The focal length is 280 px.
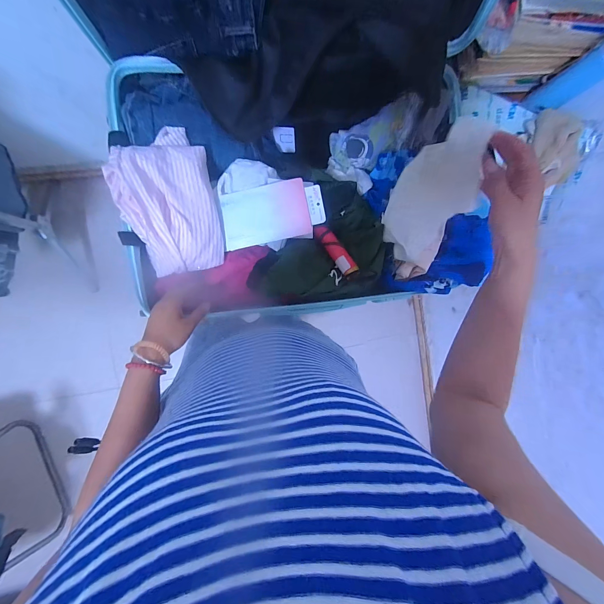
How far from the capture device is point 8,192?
94.1 centimetres

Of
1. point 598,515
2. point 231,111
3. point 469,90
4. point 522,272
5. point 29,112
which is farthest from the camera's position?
point 29,112

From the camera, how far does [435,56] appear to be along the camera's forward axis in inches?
20.41

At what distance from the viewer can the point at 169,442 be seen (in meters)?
0.206

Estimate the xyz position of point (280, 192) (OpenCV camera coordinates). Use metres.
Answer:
(-0.039, -0.198, 0.511)

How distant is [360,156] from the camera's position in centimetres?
57.9

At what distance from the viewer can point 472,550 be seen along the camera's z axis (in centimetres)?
15.3

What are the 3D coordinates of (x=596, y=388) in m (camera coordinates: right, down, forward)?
(0.749, 0.219, 0.719)

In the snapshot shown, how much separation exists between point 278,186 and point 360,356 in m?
1.301

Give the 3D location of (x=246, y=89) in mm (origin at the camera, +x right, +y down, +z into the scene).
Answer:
(-97, -368, 491)

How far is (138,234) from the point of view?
473 mm

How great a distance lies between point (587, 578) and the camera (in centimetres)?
14.6

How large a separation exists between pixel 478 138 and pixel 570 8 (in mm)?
449

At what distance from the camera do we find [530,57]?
636mm

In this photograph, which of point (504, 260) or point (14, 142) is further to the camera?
point (14, 142)

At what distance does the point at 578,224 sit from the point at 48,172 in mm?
1775

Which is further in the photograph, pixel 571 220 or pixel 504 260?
pixel 571 220

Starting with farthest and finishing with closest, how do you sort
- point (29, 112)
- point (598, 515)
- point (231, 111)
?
point (29, 112), point (598, 515), point (231, 111)

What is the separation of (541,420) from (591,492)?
193 mm

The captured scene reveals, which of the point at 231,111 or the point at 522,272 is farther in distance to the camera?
the point at 231,111

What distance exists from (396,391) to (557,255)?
1004 millimetres

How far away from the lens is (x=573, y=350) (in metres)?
0.760

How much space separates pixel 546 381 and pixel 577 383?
100 mm
